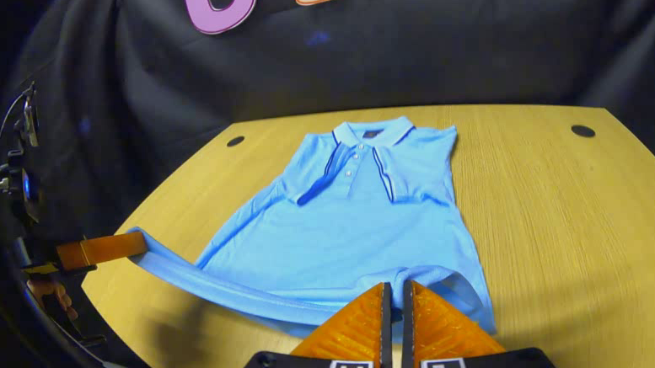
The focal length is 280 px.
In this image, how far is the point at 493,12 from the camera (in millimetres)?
382

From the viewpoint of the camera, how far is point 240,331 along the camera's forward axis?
0.241 meters

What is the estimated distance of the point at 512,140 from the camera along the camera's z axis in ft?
1.270

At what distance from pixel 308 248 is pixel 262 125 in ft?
1.665

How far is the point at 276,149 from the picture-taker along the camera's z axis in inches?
22.53

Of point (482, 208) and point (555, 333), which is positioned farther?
point (482, 208)

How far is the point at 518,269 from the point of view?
20.7cm

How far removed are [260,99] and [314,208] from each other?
478mm

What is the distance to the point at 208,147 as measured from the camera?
2.286ft

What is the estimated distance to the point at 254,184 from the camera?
1.565 ft

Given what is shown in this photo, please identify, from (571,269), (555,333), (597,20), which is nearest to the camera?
(555,333)

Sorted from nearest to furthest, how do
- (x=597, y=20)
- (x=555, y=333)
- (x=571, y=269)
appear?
(x=555, y=333), (x=571, y=269), (x=597, y=20)

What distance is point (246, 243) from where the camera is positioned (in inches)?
13.82

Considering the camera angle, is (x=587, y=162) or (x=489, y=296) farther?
(x=587, y=162)

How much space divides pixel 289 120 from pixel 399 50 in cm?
34.5

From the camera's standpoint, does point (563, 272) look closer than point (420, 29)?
Yes

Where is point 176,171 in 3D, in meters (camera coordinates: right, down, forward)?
(-0.404, -0.031, 0.633)

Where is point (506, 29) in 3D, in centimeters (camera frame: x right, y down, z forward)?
(35.9, -38.8, 39.6)

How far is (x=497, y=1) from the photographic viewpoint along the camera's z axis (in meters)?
0.361

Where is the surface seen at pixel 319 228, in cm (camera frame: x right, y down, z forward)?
(-1.1, 6.5, 34.4)

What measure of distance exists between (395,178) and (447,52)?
1.212 feet

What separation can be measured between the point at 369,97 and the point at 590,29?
0.609 metres

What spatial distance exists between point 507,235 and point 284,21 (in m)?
0.659
